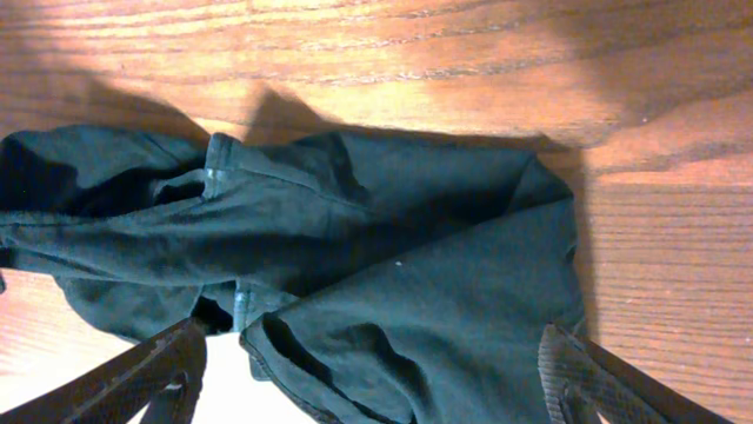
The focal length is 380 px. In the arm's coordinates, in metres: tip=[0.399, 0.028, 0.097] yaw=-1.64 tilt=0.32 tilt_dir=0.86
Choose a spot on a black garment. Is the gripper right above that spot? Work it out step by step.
Black garment: pixel (372, 249)
Spot straight below the gripper: (424, 237)
Gap right in the picture ≈ -0.024 m
Gap up in the picture ≈ -0.007 m
Picture right, in the arm's axes = (cos(yaw), sin(yaw)) = (cos(-1.64), sin(-1.64)) = (-0.069, -0.998)
Picture up, in the arm's axes = (-sin(yaw), cos(yaw)) = (0.998, -0.069)
Move = gap right * picture right + gap up * picture up = -0.024 * (-0.069, -0.998) + (-0.007) * (0.998, -0.069) = (-0.005, 0.024) m
Goal = tip + move = (0.399, 0.028) + (-0.005, 0.024) = (0.394, 0.052) m
Length of the move = sqrt((-0.005)^2 + 0.024^2) = 0.025 m
Lined up (within 0.02 m)? 0.025 >= 0.02, so no
